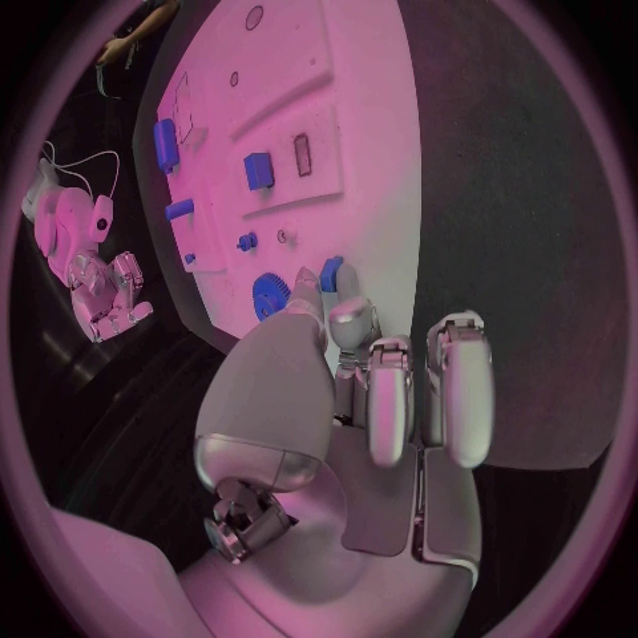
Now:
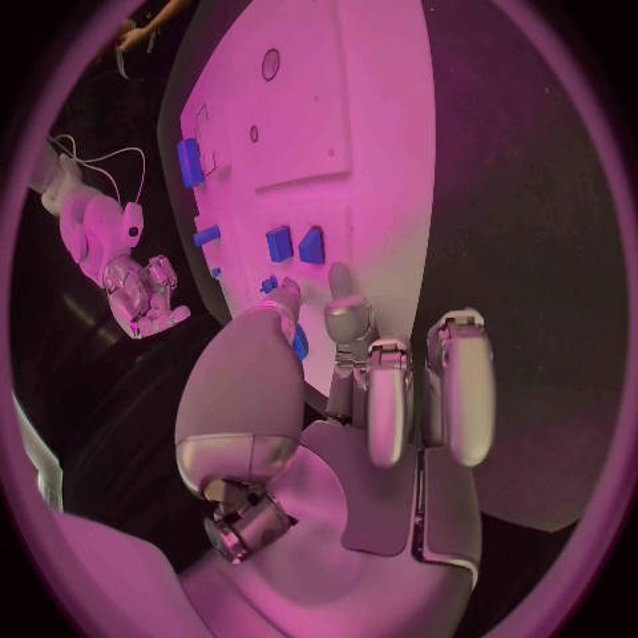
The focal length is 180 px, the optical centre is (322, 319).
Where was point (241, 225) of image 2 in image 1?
[216, 188]
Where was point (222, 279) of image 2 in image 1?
[196, 268]
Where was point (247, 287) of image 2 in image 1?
[224, 265]
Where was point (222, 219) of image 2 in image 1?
[196, 191]
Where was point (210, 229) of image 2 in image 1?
[182, 202]
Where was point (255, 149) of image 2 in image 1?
[234, 93]
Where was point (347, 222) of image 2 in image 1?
[333, 121]
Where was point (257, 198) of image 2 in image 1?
[234, 147]
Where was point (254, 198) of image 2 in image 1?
[231, 148]
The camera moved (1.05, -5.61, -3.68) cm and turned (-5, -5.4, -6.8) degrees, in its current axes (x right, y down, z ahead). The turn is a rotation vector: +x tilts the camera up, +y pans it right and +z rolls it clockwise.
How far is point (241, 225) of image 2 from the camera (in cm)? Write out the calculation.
In image 1: (216, 188)
Lens distortion: too large to triangulate
Estimated depth ≈ 20.5 cm
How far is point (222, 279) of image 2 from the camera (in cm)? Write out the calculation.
In image 1: (196, 268)
Lens distortion: too large to triangulate
Estimated depth ≈ 30.2 cm
